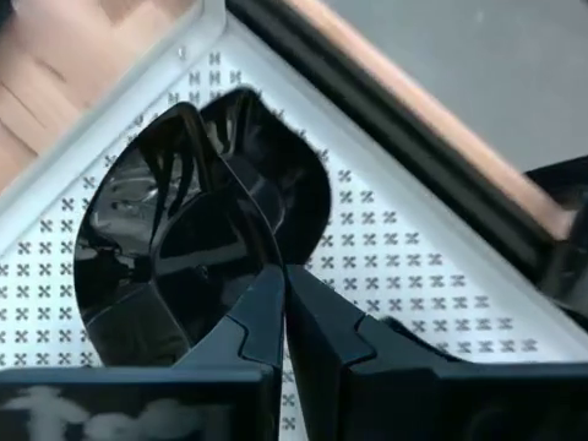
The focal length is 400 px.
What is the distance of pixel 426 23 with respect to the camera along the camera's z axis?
1.15 metres

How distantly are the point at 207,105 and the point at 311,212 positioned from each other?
0.243 ft

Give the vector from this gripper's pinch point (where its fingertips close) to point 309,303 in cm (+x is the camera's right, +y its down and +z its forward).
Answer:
(0.4, -0.1, -2.8)

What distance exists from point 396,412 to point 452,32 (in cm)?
130.8

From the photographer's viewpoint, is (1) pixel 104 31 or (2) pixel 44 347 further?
(1) pixel 104 31

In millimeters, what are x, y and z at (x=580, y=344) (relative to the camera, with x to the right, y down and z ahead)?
(142, 62, 214)

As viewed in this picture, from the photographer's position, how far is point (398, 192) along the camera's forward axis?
215mm

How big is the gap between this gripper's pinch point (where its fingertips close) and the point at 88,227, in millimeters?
74

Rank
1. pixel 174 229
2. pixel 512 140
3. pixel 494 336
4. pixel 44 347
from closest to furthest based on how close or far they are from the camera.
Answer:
pixel 174 229 < pixel 44 347 < pixel 494 336 < pixel 512 140

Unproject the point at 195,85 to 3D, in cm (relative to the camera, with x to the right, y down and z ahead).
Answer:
(-5.4, -7.3, 21.2)

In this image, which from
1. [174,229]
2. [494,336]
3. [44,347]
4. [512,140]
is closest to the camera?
[174,229]

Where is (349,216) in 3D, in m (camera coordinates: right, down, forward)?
(0.028, -0.002, 0.213)

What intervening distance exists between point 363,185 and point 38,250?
17.3 centimetres

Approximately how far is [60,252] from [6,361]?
0.198 feet

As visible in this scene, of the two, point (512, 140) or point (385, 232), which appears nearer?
point (385, 232)

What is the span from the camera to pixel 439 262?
215 millimetres

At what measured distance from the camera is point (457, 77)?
1.13 meters

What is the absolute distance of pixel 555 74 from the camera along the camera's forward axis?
45.78 inches

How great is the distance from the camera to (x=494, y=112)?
112.8cm

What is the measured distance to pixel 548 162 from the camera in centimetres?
112.0

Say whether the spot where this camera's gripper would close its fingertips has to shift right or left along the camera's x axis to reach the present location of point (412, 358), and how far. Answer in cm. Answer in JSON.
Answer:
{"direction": "right", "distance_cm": 1.8}

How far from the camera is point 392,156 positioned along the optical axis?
20.9cm

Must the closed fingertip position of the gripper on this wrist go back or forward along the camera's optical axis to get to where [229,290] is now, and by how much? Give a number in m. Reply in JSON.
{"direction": "forward", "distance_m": 0.019}

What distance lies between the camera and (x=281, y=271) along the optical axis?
0.332 ft

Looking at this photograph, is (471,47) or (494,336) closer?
(494,336)

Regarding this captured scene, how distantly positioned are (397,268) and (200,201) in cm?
12.2

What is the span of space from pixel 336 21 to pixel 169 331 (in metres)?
0.18
